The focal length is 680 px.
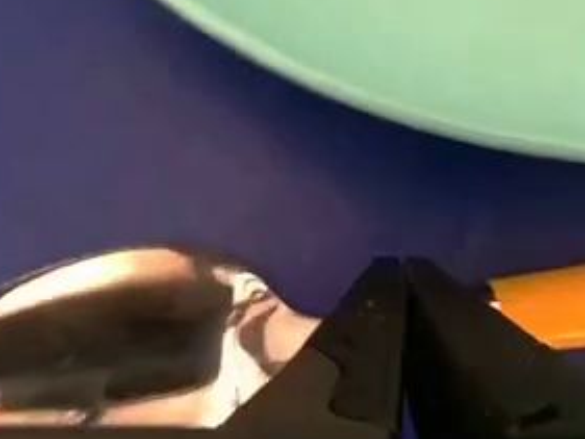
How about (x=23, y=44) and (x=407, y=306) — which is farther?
(x=23, y=44)

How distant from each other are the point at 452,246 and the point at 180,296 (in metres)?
0.05

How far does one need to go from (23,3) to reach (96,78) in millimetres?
23

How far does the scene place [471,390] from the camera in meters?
0.07

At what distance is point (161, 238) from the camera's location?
13.4 cm

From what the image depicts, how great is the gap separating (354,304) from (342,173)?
0.159 feet

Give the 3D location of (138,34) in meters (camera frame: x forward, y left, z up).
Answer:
(0.138, 0.031, 0.038)

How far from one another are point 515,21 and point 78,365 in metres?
0.10

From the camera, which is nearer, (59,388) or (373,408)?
(373,408)

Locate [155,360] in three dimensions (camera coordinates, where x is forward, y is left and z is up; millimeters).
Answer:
(125, 24, -25)

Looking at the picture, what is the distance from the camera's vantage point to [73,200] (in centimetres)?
13.4

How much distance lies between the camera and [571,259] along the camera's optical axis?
126 millimetres

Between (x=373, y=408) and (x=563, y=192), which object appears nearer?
(x=373, y=408)

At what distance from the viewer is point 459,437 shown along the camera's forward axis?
0.244 ft

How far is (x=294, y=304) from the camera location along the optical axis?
0.13m

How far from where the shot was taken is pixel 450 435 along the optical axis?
3.05 inches

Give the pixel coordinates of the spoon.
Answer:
[86,360]

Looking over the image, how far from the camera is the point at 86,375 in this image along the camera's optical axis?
12.6 cm
